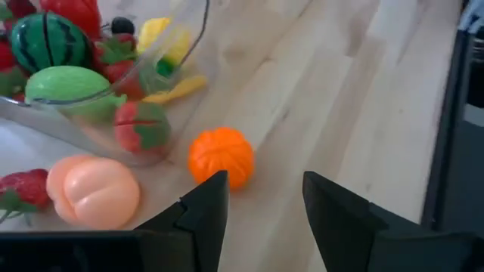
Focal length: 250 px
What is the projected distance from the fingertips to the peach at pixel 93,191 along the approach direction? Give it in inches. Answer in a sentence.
The axial distance from the jaws to the peach at pixel 93,191 is 1.7 inches.

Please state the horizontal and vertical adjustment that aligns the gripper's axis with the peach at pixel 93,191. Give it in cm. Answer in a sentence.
The sideways and vertical offset from the gripper's axis to the peach at pixel 93,191 is 11.1 centimetres to the left and 3.4 centimetres down.

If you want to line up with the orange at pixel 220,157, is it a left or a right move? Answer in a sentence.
To center on the orange at pixel 220,157, the arm must translate left.

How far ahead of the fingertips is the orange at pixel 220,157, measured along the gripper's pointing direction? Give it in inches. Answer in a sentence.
Along the gripper's pointing direction, the orange at pixel 220,157 lies ahead of the fingertips by 2.7 inches.

